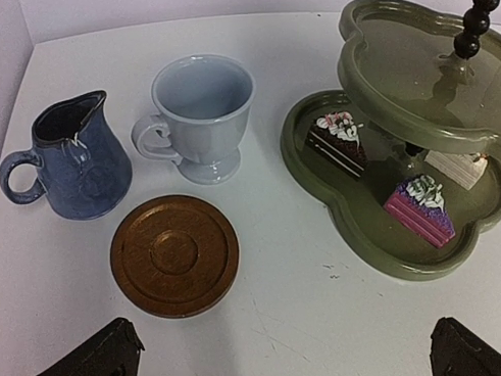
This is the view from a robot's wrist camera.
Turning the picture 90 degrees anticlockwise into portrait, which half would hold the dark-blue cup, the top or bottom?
bottom
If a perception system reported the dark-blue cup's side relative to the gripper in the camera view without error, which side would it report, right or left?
left
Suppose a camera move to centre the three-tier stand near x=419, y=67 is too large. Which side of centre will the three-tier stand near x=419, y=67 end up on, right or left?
left
